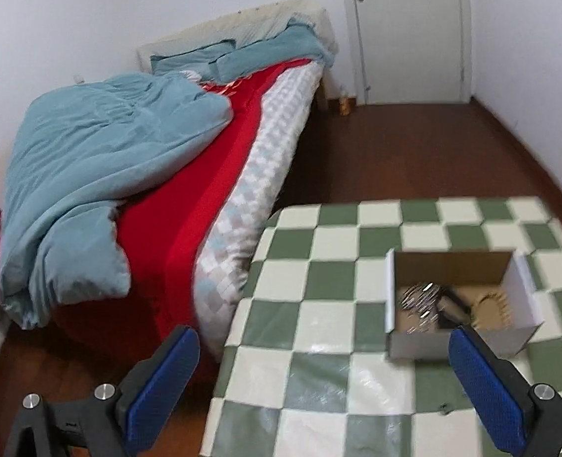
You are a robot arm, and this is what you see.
Along the viewing direction, how far away is the surface at (374,322) in millimetres?
362 mm

Identify the one closer to the camera: the surface at (519,202) or the surface at (210,70).
The surface at (519,202)

Taking 100 mm as the threshold, is the surface at (542,387) beyond it from the camera?
No

Give me the depth of the surface at (314,27). (in millimetres)
1737 mm

How far does the camera sit from the surface at (239,396) in millimetres?
326 mm

What's the range from the camera to the surface at (210,156) in millimetres?
755 mm

